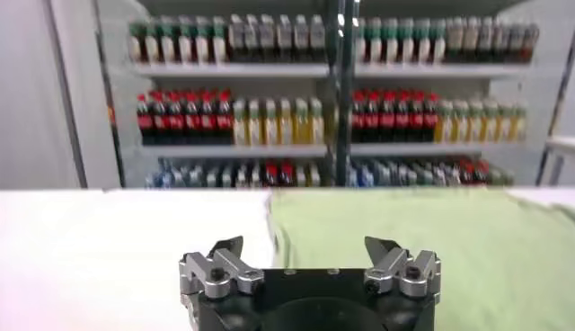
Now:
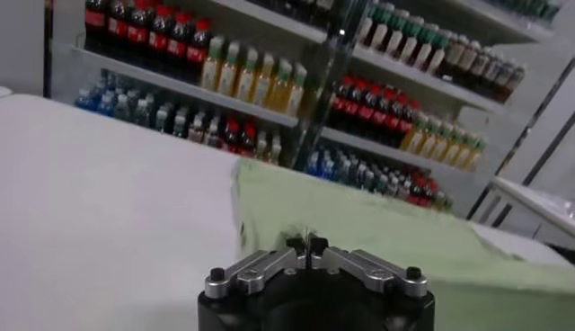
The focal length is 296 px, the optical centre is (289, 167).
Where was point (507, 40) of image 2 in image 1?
[510, 1]
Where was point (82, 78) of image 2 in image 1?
[146, 169]
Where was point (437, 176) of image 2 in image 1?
[489, 157]
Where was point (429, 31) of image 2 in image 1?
[422, 29]
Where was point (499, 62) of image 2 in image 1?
[505, 28]
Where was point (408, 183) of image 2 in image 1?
[456, 172]
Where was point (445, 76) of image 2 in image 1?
[454, 62]
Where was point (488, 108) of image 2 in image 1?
[514, 74]
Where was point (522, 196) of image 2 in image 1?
out of view
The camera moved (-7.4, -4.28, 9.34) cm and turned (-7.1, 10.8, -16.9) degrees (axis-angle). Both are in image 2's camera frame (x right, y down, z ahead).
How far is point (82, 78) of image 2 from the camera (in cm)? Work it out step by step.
Match in image 1: (146, 169)
Lens distortion: small
Corrected for the turn = (146, 169) rotated by (7.1, -10.8, 16.9) degrees = (79, 74)
Disparity in y = 74 − 78 = -4 px, too small to triangulate
Depth ≈ 117.9 cm
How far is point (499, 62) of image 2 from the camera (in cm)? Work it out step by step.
Match in image 1: (505, 28)
Lens distortion: small
Corrected for the turn = (505, 28) rotated by (7.1, -10.8, 16.9) degrees = (470, 59)
Disparity in x = 470 − 499 = -29 px
Pixels from centre = 470 − 289 = 181 px
Depth = (focal length × move right − pixels from centre × move ahead) / disparity = (296 × (-7.4) − 181 × 9.34) / (-29) = (-2190.4 − 1690.54) / (-29) = -3880.94 / (-29) = 133.8 cm
